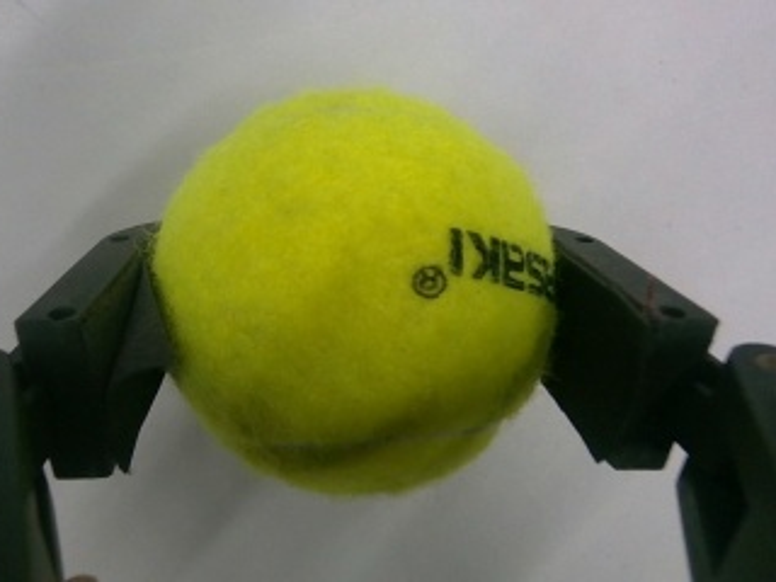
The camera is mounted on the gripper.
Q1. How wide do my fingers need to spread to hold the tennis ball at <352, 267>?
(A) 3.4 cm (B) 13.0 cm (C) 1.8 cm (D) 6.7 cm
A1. (D) 6.7 cm

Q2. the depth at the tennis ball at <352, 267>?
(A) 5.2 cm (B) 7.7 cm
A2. (B) 7.7 cm

